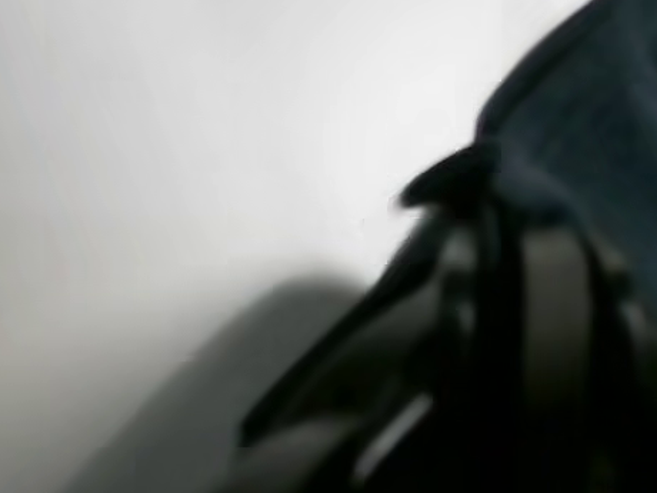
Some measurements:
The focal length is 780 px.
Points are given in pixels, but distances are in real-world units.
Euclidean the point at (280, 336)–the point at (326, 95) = 6.4 centimeters.
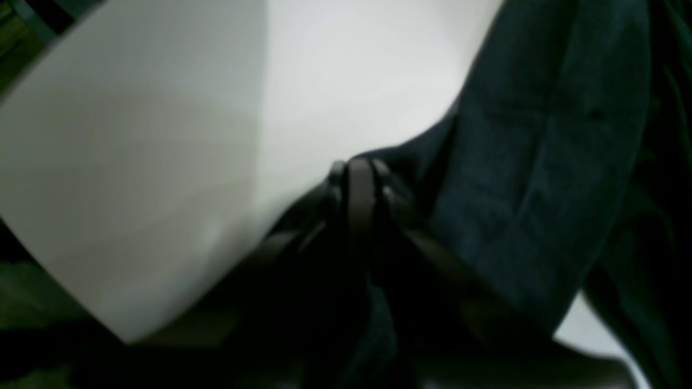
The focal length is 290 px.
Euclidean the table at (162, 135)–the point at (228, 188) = 3.7 centimeters.
